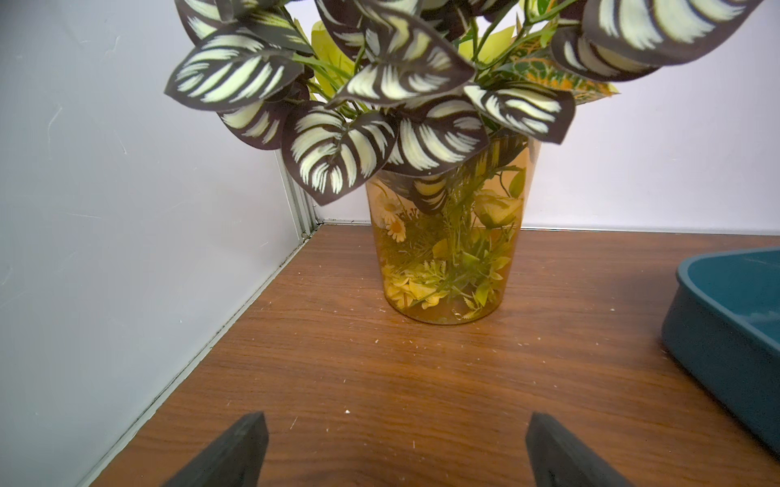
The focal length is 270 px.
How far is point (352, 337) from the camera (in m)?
0.28
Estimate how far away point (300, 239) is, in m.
0.52
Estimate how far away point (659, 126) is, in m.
0.36
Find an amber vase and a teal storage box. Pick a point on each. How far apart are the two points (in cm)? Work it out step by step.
Amber vase: at (445, 220), depth ≈ 23.1 cm
Teal storage box: at (697, 337), depth ≈ 20.2 cm
Difference across the image ≈ 19.9 cm
Depth difference = 23.1 − 20.2 = 2.9 cm
Straight-line distance = √(difference across the image² + depth difference²) = √(19.9² + 2.9²) = 20.1 cm
